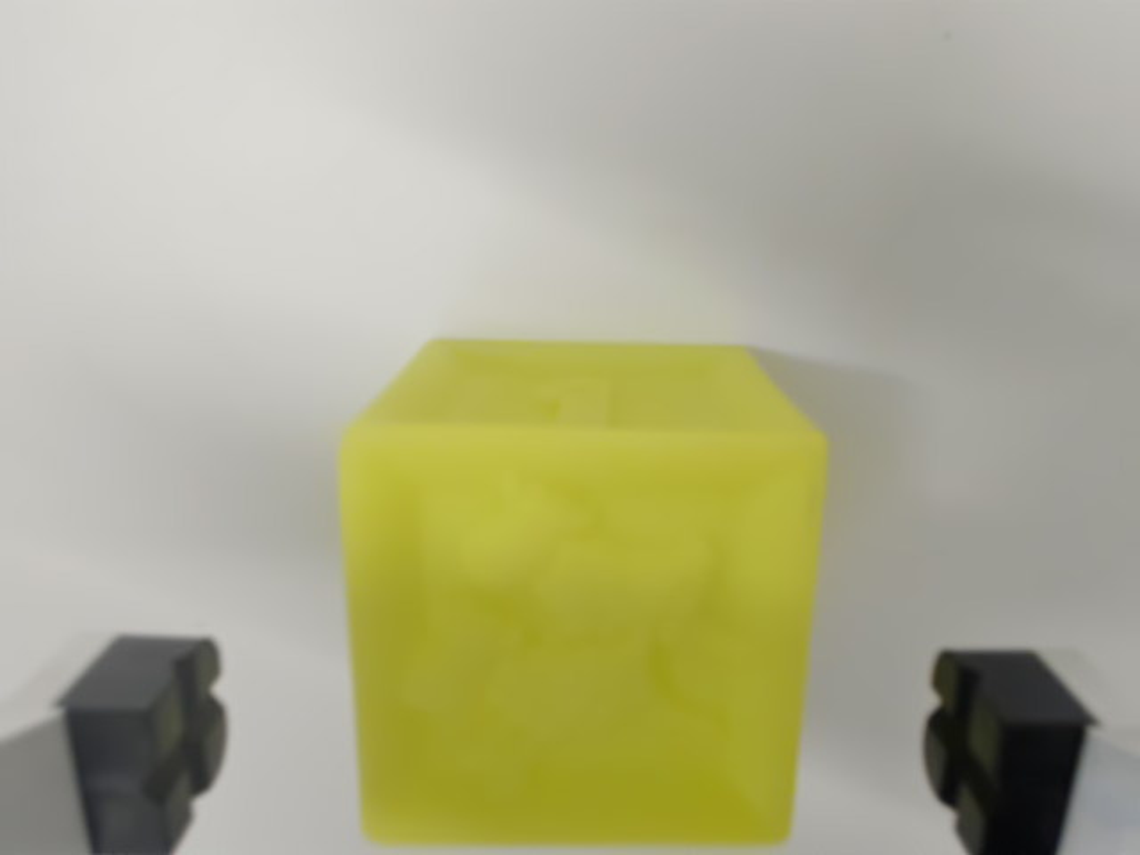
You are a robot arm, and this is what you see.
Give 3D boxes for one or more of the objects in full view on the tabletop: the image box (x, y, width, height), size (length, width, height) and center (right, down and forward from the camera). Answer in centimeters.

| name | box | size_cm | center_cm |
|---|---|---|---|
| yellow cube | [340, 342, 486, 502] | [5.4, 5.3, 5.2] | [0.2, 1.8, 12.9] |

